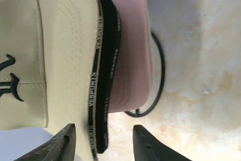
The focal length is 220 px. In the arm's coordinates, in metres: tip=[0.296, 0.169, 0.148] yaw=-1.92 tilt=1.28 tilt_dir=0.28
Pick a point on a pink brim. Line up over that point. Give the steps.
Pink brim: at (130, 40)
Where the gripper would land: (105, 127)
Gap right in the picture ≈ -0.012 m (measured in the arm's xy plane; from this camera angle, the point appears right of the landing spot)
Gap up in the picture ≈ 0.066 m
Picture right, in the arm's axes = (cos(yaw), sin(yaw)) = (cos(-1.92), sin(-1.92)) = (-0.342, -0.940)
Picture up, in the arm's axes = (-sin(yaw), cos(yaw)) = (0.940, -0.342)
Move = gap right × picture right + gap up × picture up = -0.012 × (-0.342, -0.940) + 0.066 × (0.940, -0.342) = (0.066, -0.011) m
Goal = tip + move = (0.296, 0.169) + (0.066, -0.011) = (0.362, 0.158) m
Distance to move = √(0.066² + (-0.011)²) = 0.067 m
Lined up before the move (within 0.02 m)? 0.067 ≥ 0.02, so no
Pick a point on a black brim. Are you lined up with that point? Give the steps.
Black brim: at (109, 74)
Where the gripper would land: (105, 127)
Gap right in the picture ≈ -0.002 m
Gap up in the picture ≈ 0.037 m
Picture right, in the arm's axes = (cos(yaw), sin(yaw)) = (cos(-1.92), sin(-1.92)) = (-0.342, -0.940)
Picture up, in the arm's axes = (-sin(yaw), cos(yaw)) = (0.940, -0.342)
Move = gap right × picture right + gap up × picture up = -0.002 × (-0.342, -0.940) + 0.037 × (0.940, -0.342) = (0.035, -0.011) m
Goal = tip + move = (0.296, 0.169) + (0.035, -0.011) = (0.331, 0.158) m
Distance to move = √(0.035² + (-0.011)²) = 0.037 m
Lined up (within 0.02 m)? 0.037 ≥ 0.02, so no
